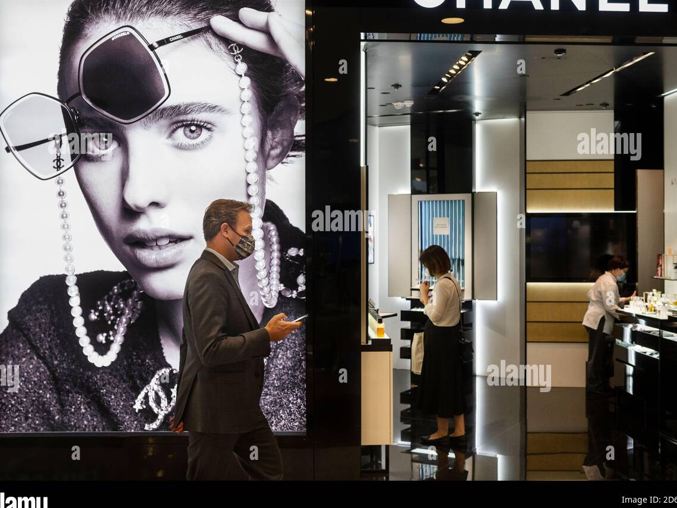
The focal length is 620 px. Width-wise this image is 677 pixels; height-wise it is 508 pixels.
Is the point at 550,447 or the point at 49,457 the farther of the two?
the point at 550,447

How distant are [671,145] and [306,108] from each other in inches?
187

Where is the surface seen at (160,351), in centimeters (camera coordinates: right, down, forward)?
(-100, 55, 353)

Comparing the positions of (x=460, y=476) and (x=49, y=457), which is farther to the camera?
(x=460, y=476)

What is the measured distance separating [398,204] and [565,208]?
1977mm

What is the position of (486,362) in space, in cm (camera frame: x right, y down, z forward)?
(179, 131, 758)

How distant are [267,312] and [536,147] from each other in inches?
188

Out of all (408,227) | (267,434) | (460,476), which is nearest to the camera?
(267,434)

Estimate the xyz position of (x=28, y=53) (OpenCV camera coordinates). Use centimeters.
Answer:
(-172, -111, 347)

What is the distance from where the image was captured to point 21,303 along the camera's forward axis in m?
3.52

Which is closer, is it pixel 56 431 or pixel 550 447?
pixel 56 431

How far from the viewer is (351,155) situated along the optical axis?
137 inches

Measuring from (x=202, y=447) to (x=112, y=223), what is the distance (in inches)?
53.1

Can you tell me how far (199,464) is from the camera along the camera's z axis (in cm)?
306

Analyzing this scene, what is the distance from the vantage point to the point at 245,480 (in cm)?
310

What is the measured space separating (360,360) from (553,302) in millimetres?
4341

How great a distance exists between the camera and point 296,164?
347 centimetres

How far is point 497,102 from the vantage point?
6.73 meters

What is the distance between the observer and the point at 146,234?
3.50 metres

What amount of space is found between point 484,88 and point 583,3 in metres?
2.67

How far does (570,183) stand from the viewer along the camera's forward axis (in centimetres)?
709

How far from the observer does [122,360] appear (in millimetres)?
3517

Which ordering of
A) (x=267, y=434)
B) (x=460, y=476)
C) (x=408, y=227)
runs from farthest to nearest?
(x=408, y=227) → (x=460, y=476) → (x=267, y=434)
